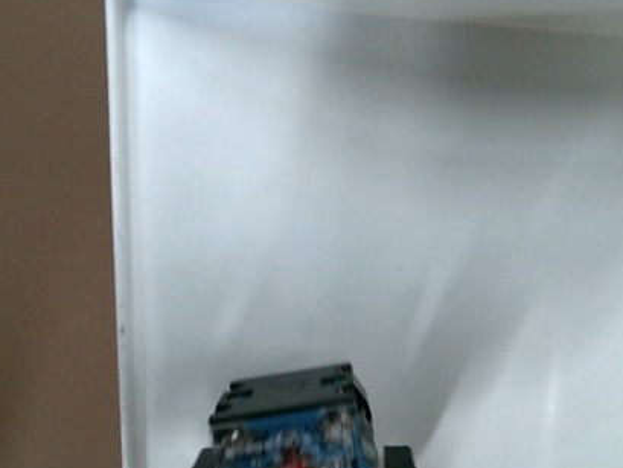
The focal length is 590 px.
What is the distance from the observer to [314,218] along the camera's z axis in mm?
146

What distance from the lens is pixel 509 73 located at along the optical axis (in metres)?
0.148

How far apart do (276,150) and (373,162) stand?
0.077ft

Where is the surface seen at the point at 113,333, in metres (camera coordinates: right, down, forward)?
(-0.124, 0.062, 0.374)

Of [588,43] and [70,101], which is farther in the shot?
[70,101]

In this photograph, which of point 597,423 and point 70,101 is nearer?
point 597,423

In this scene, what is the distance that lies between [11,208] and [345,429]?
0.300m

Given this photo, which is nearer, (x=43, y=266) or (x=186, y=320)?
(x=186, y=320)

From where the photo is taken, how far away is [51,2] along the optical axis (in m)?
0.337

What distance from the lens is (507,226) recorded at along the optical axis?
0.495 ft

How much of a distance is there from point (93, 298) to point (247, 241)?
10.13 inches

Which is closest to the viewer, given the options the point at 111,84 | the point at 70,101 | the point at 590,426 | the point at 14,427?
the point at 111,84

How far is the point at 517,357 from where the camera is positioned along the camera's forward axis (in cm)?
15.5

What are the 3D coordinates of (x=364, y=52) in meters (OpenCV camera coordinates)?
(0.013, -0.043, 0.143)

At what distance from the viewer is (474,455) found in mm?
159

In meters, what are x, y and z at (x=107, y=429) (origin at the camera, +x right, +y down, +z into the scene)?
(-0.134, 0.128, 0.388)

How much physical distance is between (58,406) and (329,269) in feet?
0.996

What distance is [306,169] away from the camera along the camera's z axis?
0.142 m

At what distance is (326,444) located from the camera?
126mm

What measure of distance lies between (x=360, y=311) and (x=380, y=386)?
0.070 feet

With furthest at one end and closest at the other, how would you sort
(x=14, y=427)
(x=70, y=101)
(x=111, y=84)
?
(x=14, y=427) → (x=70, y=101) → (x=111, y=84)

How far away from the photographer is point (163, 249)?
14.3 cm
